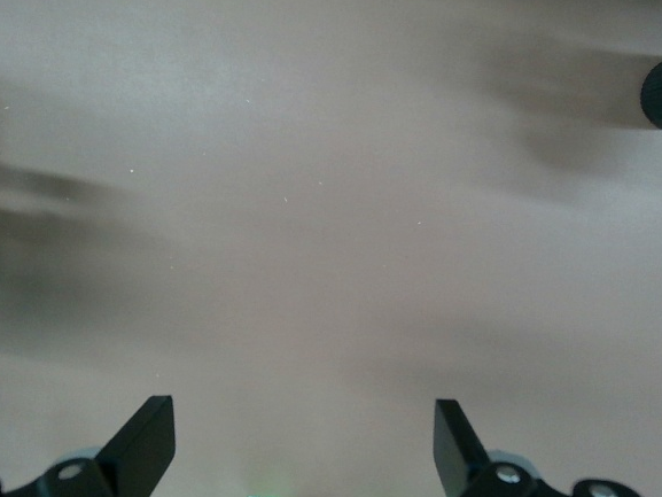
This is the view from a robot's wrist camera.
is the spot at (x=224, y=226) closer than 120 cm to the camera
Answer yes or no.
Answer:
yes
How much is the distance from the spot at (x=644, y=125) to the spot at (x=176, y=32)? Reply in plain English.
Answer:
Roughly 65.1 cm.
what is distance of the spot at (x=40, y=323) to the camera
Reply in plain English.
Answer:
Depth: 66.9 cm.
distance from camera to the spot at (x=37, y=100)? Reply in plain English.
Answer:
61.4 cm from the camera.
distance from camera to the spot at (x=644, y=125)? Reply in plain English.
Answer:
About 60.0 cm.
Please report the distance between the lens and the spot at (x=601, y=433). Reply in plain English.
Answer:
67.8 cm, roughly.
